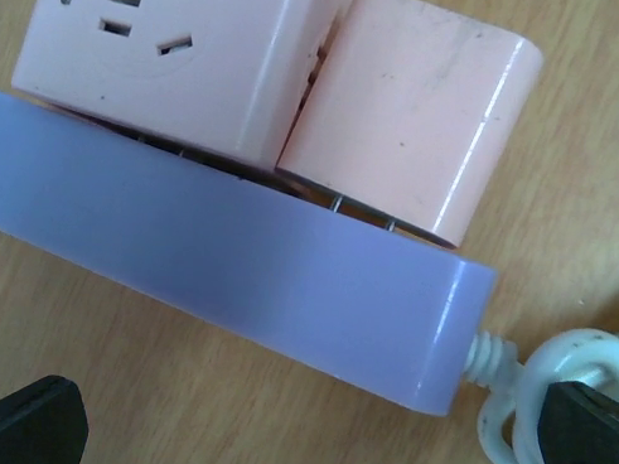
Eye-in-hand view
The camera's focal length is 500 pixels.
Q: What distance separates the spot at [305, 187] from the camera? Tell me briefly.
A: About 107mm.
Q: camera to the purple power strip located at [202, 261] distance pls
Tell me briefly.
A: Its depth is about 103mm.
Q: Please tell me the depth of the smaller pink plug located at [415, 110] as seen from the camera. Tell me briefly.
A: Approximately 97mm.
Q: So how far away from us is the pink cube socket adapter located at [177, 35] in this picture? Tell me briefly.
A: Maybe 98mm.
Q: Guess how far the spot at [445, 419] is from the lens. Tell me briefly.
A: Estimated at 140mm.
Q: Range to the spot at [357, 373]? Tell me briefly.
A: 96mm, roughly.
Q: What's the distance to the spot at [618, 438] from the camera position? Tell me briefly.
A: 71mm from the camera.
